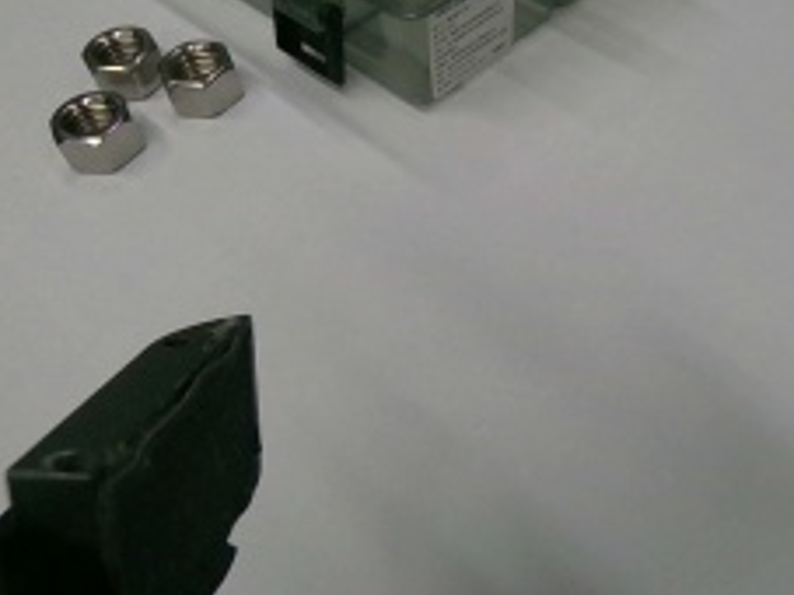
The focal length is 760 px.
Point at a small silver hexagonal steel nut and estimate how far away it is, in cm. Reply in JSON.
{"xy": [92, 127], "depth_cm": 21.7}
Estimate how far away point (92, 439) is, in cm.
6.6
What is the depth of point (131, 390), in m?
0.07
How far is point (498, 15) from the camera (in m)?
0.22
